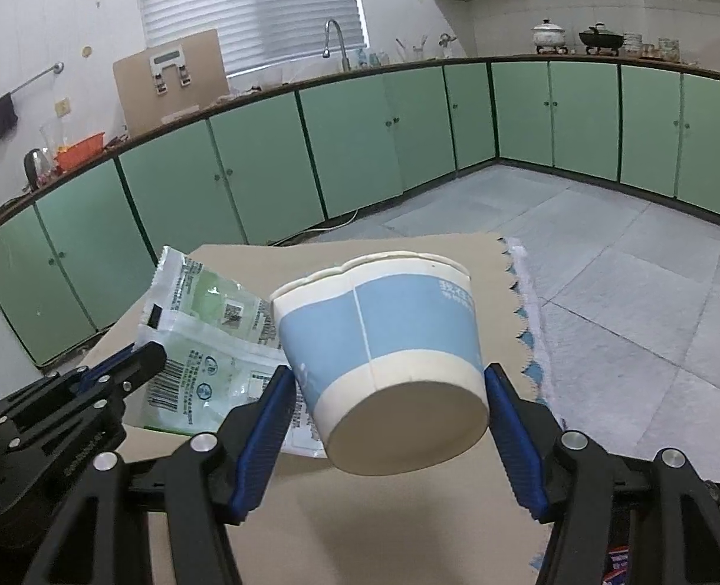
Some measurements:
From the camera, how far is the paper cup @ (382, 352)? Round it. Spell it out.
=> nine centimetres
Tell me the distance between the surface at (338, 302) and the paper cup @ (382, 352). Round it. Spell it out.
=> two centimetres
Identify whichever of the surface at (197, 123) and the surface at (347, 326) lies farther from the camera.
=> the surface at (197, 123)
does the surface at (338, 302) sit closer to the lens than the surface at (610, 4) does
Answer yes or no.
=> yes
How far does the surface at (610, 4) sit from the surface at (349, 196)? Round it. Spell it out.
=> two hundred twenty-two centimetres
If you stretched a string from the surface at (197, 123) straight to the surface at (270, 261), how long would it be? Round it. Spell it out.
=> one hundred twenty-two centimetres
